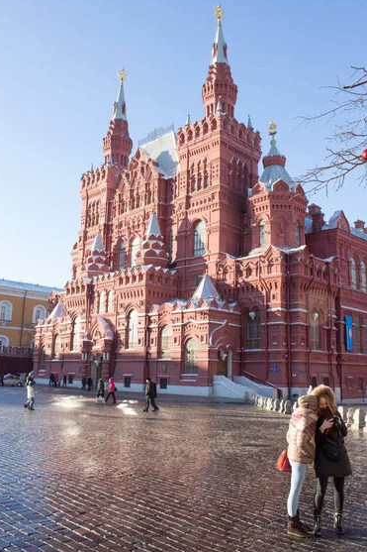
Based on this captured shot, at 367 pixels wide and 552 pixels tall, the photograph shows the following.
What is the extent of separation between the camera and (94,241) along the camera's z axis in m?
53.7

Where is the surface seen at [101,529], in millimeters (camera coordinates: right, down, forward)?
(-1054, 3250, 6395)

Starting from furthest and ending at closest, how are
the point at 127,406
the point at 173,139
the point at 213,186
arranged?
the point at 173,139
the point at 213,186
the point at 127,406

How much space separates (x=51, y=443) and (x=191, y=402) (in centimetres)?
1871

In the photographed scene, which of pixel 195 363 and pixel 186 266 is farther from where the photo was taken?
pixel 186 266

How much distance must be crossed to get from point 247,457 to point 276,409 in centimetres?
1591

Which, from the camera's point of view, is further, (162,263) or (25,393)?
(162,263)

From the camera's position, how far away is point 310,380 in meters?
37.3

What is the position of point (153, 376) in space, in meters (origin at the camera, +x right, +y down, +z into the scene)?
(-2.43, 8.18, 40.65)

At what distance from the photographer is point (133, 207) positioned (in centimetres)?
5306

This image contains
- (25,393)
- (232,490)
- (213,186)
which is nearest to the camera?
(232,490)

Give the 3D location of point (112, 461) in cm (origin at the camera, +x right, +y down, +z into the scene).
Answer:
(-155, 404, 1086)

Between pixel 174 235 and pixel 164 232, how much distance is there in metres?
1.89

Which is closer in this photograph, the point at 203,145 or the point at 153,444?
the point at 153,444

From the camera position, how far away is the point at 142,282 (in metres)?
42.9

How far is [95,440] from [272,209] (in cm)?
3157

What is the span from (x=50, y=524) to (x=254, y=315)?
33.2m

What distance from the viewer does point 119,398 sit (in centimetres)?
3272

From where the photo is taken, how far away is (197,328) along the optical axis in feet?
123

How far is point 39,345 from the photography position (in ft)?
185

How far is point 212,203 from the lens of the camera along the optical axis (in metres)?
44.0

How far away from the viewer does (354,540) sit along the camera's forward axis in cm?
615

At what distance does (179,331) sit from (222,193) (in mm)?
13168
